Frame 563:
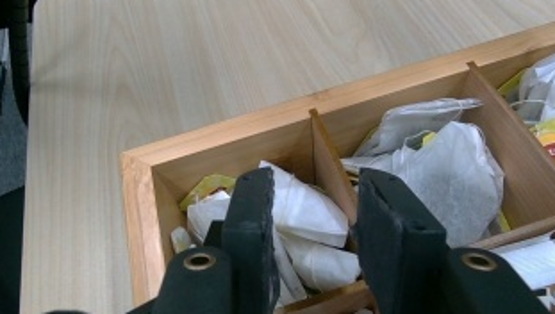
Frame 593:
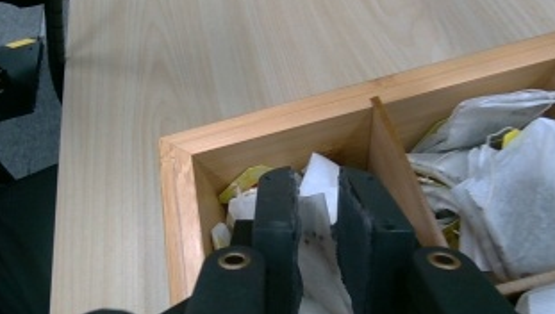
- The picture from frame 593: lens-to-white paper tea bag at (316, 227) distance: 11.2cm.
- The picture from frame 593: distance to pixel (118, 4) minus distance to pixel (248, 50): 4.8cm.
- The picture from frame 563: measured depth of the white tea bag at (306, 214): 14.2cm.
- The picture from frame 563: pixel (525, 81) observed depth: 15.9cm.
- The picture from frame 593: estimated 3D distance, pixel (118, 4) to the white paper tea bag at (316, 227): 28.2cm.
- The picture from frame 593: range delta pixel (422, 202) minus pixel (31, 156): -92.9cm.
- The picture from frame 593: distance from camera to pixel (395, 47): 24.8cm.
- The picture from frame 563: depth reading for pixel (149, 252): 13.3cm.
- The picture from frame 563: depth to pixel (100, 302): 20.0cm.
